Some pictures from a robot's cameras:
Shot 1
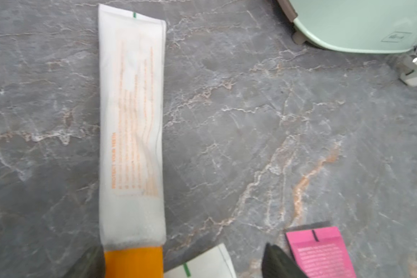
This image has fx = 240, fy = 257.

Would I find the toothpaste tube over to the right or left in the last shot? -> left
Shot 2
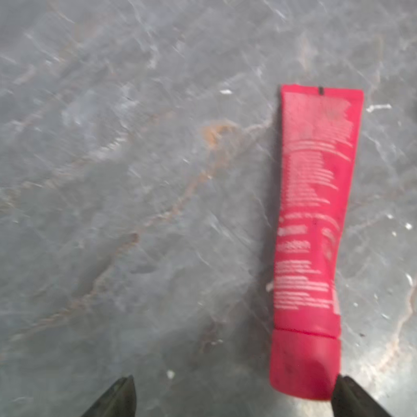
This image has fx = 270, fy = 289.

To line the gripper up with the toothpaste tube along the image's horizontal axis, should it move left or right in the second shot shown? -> right
